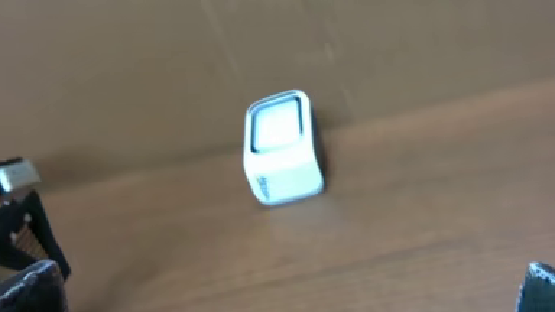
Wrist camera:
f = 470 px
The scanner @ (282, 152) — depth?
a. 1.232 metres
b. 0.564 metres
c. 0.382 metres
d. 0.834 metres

b. 0.564 metres

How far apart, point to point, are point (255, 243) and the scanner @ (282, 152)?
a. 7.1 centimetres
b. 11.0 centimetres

b. 11.0 centimetres

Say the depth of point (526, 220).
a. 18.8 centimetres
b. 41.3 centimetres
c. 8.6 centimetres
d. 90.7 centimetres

b. 41.3 centimetres

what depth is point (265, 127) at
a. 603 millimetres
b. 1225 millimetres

a. 603 millimetres

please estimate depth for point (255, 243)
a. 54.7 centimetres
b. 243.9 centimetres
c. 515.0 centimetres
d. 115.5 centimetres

a. 54.7 centimetres

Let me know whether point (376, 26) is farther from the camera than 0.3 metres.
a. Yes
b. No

a. Yes

